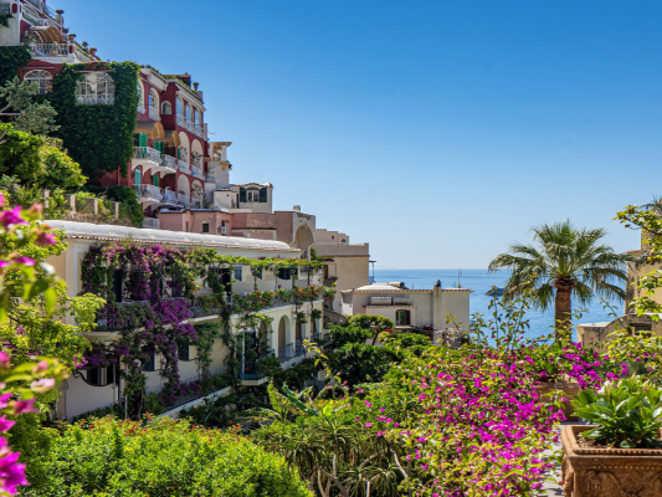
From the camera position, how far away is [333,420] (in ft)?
28.8

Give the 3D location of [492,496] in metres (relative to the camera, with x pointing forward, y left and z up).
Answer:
(5.25, -1.38, -2.12)

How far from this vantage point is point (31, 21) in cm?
4430

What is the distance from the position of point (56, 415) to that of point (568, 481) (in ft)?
53.0

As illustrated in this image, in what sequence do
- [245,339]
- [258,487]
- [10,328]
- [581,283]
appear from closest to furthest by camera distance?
[258,487] < [10,328] < [581,283] < [245,339]

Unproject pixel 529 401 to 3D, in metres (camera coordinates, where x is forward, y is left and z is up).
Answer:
(6.67, -2.17, -1.67)

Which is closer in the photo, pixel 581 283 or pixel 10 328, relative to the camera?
pixel 10 328

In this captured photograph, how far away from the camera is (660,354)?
310 inches

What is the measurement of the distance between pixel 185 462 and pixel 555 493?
498 cm

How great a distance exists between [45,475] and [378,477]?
193 inches

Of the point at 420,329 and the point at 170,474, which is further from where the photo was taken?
the point at 420,329

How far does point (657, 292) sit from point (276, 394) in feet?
107

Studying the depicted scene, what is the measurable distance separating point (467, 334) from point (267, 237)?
3637cm

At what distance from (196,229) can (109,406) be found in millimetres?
23174

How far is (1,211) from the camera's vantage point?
1.85 metres

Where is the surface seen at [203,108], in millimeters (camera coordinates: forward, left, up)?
(50776, 10417, 11394)

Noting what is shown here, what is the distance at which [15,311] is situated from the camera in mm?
11182

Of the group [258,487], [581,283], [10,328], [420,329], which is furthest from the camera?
[420,329]

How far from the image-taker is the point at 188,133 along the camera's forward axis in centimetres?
4719

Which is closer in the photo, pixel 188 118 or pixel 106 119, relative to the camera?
pixel 106 119

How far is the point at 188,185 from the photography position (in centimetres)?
4710

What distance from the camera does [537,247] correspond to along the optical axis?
2268cm

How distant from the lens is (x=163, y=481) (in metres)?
8.34
